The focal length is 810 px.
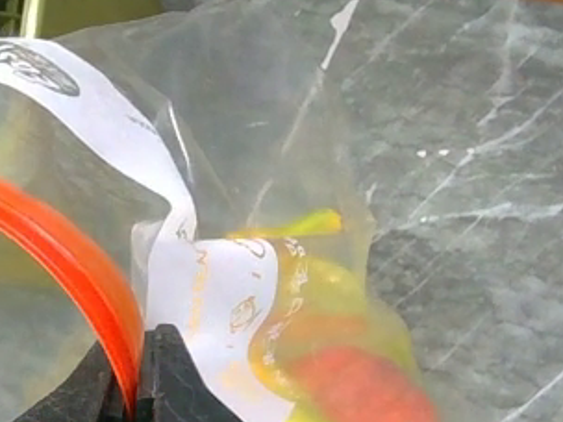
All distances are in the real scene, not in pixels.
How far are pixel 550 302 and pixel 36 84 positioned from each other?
0.304 metres

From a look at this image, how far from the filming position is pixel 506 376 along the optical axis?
0.399m

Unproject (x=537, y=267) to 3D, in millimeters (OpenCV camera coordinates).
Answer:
(123, 28, 409)

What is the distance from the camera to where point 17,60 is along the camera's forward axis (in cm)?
17.0

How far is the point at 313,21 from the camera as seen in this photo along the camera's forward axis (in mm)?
467

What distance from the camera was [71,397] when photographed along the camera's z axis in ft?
0.328

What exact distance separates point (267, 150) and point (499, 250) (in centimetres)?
12.8

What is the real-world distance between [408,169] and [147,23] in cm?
16.0

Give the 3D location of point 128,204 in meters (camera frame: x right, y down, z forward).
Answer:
(-0.033, -0.001, 0.171)

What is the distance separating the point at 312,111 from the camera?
0.447 meters

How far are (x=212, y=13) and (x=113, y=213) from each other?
0.321 m

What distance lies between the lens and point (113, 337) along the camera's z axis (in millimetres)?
120

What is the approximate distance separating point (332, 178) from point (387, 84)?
0.201ft

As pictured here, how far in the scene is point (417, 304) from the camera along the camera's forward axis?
41.6cm

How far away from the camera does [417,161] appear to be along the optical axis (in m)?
0.435

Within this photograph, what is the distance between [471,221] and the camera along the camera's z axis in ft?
1.382

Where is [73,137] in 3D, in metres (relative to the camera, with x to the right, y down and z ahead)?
(-0.045, -0.016, 0.170)

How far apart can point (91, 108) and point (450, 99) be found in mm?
296
